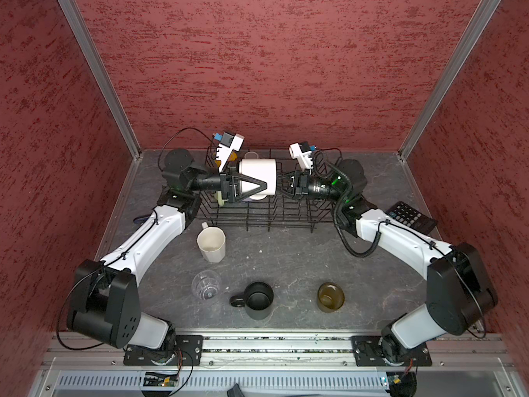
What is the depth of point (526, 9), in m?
0.720
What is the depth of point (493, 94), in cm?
81.6
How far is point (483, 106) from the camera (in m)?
0.851
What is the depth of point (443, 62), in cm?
96.5
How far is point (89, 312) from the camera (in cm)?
43.8
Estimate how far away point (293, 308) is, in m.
0.829
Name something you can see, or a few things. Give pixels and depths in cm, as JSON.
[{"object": "cream white mug", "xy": [211, 241], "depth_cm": 90.8}, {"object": "olive green glass cup", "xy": [330, 296], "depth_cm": 84.3}, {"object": "clear glass cup", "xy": [206, 284], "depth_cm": 86.0}, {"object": "aluminium rail frame", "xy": [467, 375], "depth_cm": 76.0}, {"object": "black mug", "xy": [258, 296], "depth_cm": 83.4}]
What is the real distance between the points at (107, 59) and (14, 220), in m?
0.591
